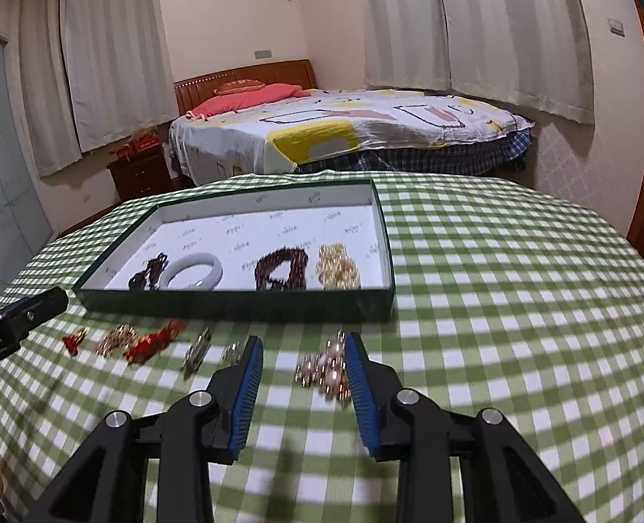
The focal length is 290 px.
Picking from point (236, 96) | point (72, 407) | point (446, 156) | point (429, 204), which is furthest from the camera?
point (236, 96)

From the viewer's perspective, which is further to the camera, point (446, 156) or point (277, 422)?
point (446, 156)

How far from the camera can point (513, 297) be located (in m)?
0.215

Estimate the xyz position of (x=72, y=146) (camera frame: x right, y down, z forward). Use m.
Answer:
(-2.009, -0.981, 1.541)

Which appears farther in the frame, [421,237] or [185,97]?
[185,97]

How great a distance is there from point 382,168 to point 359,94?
1352 millimetres

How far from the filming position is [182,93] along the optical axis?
6.494ft

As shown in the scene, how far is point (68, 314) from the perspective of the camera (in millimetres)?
252

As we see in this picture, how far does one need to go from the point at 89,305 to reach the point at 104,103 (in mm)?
2412

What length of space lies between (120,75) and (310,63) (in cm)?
186.9

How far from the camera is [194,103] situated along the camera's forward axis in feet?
6.813

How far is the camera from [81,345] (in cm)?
20.9

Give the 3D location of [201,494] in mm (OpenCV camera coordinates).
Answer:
(-25, 49, 42)

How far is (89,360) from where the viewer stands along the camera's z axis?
0.194 meters

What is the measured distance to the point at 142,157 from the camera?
1.786 m

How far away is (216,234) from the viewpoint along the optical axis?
35.7cm

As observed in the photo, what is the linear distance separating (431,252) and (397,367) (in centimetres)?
14.4

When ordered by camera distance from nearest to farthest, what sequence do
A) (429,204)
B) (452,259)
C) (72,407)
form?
(72,407), (452,259), (429,204)

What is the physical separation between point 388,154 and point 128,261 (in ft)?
2.174

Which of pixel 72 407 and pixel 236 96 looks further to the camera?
pixel 236 96

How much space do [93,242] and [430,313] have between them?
22.13 inches

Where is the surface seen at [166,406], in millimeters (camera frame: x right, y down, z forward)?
(-107, 101, 160)

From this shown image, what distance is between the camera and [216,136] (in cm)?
87.7
